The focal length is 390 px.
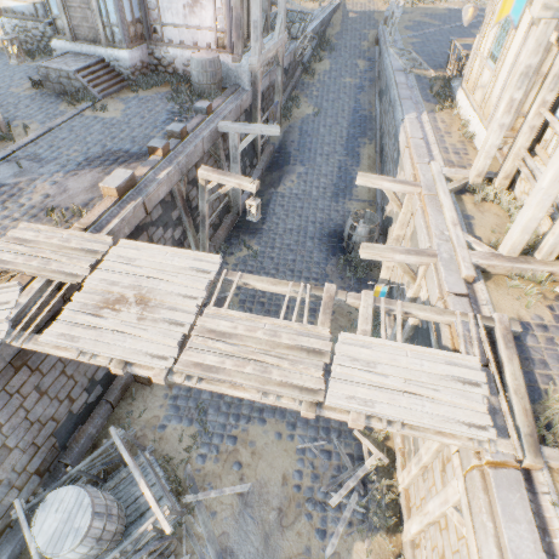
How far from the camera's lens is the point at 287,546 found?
6.71m

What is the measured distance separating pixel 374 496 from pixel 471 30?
877 inches

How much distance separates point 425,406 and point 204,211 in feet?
24.3

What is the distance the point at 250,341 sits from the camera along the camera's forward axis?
5587mm

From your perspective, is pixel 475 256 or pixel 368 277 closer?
pixel 475 256

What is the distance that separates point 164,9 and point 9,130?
6.33m

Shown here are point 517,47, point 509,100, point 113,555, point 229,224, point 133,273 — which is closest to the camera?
point 113,555

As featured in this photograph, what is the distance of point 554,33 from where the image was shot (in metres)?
8.50

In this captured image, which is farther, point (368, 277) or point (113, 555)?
point (368, 277)

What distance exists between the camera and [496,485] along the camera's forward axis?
175 inches

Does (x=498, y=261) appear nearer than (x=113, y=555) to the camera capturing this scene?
No

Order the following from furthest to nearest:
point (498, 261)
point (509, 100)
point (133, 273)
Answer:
point (509, 100)
point (498, 261)
point (133, 273)

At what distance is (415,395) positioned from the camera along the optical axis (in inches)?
202

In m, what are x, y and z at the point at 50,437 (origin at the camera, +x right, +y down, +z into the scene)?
(-4.33, 2.98, 6.93)

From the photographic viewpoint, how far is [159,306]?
604cm

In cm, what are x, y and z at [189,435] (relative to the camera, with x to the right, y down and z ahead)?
(-190, 329, 786)

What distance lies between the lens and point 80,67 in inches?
495

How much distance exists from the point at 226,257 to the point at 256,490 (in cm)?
704

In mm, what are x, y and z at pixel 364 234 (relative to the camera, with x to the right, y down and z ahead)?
(2563, -1335, 12138)

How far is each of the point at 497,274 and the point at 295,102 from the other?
14204 millimetres

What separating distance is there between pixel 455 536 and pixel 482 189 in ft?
24.0

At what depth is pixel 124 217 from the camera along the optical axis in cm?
803

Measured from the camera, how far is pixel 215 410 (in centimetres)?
853
